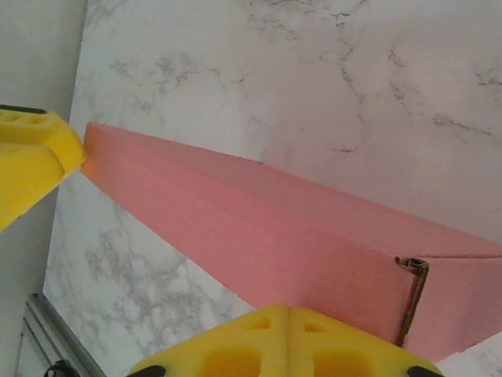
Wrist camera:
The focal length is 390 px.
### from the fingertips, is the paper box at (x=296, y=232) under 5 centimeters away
yes

